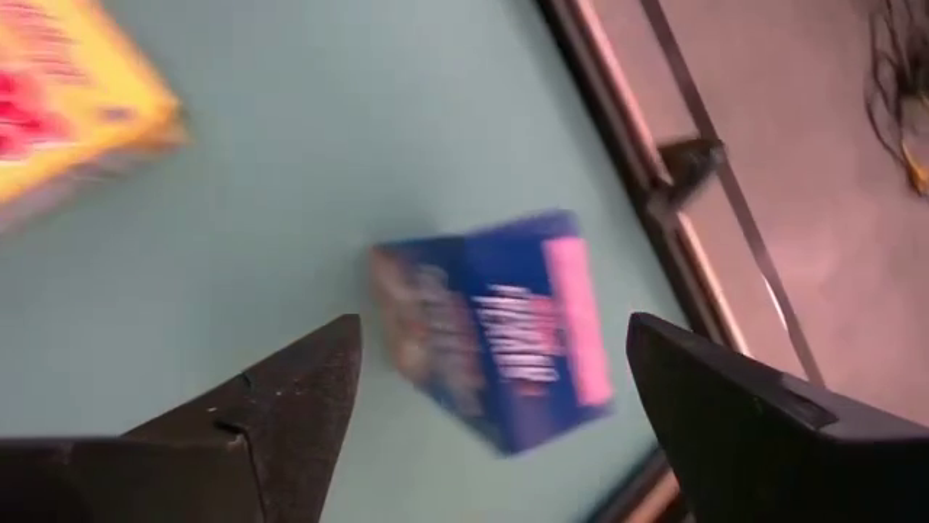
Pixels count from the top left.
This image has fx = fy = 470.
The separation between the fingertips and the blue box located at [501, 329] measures 31 mm.
